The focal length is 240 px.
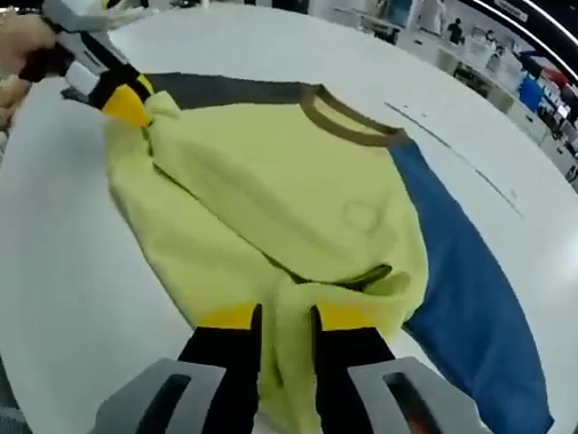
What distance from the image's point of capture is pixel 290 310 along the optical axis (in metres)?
0.12

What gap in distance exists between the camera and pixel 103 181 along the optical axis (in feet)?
0.57

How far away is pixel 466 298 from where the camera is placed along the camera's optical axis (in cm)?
15.2

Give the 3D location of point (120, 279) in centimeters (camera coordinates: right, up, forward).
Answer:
(-11.3, -4.5, 13.2)

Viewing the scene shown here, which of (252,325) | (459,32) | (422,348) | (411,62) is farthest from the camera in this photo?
(459,32)

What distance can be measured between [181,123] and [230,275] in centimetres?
14.7

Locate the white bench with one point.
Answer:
(62, 290)

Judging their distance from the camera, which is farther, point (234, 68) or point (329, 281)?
point (234, 68)

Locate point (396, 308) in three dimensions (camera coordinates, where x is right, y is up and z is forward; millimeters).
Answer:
(58, -50, 116)

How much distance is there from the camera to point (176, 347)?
0.12 metres

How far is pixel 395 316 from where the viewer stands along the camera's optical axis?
0.11 meters

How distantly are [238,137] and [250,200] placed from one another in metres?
0.08

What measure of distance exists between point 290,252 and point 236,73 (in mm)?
304

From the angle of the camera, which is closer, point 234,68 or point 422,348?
point 422,348

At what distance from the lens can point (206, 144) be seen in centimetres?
18.3

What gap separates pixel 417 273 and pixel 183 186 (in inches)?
7.35

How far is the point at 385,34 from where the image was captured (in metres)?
2.81

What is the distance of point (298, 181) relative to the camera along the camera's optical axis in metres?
0.19
